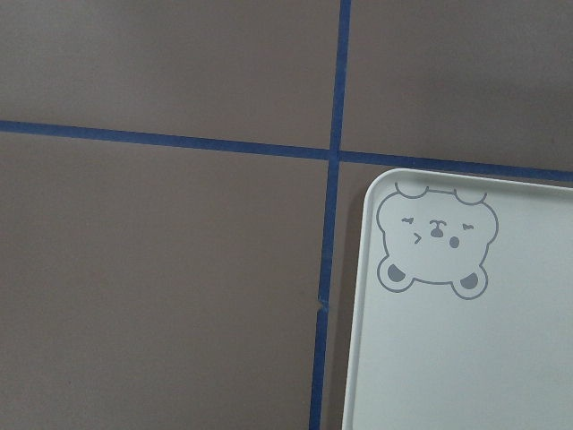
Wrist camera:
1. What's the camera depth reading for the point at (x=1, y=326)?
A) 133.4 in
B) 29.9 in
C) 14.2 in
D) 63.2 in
C
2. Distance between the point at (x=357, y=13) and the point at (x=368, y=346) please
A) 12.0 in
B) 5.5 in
A
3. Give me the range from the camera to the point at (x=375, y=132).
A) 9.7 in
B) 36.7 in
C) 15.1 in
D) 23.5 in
C
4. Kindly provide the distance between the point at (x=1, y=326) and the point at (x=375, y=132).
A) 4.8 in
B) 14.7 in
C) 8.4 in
B
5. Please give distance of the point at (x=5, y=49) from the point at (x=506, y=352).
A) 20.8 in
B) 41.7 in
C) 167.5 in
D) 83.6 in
A
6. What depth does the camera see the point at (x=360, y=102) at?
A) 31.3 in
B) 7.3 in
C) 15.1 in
C
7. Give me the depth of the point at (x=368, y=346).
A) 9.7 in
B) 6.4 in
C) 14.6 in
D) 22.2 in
C
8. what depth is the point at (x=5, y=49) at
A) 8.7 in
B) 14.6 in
B
